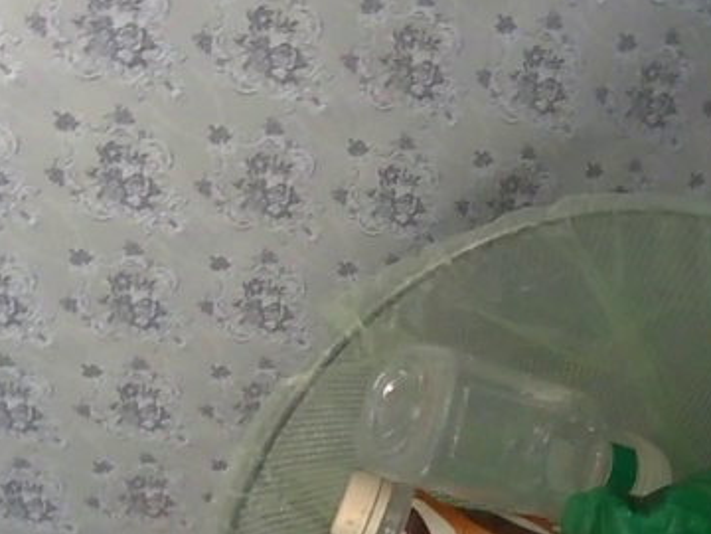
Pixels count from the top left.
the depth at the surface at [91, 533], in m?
~0.583 metres
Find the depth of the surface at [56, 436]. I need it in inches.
~20.9 inches
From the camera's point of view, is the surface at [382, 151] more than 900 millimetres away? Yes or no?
no
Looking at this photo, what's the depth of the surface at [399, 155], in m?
~0.498 metres
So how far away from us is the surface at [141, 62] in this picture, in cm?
~42.8 centimetres
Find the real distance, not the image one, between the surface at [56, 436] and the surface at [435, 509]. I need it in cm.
~31.3 centimetres
